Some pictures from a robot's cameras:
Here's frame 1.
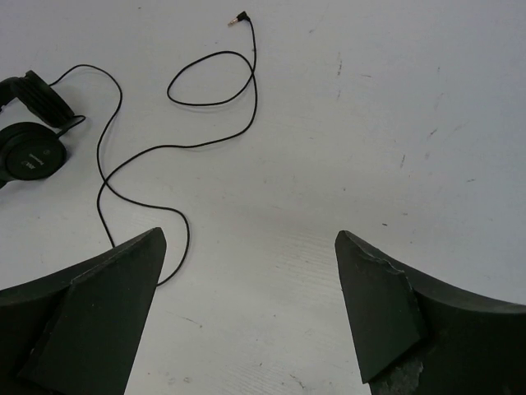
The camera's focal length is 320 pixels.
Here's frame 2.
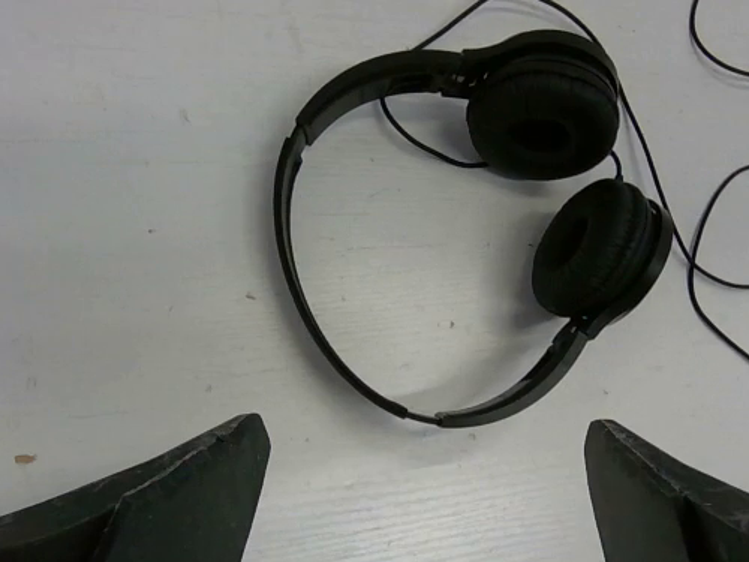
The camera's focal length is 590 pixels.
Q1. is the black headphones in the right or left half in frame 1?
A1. left

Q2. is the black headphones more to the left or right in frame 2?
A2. right

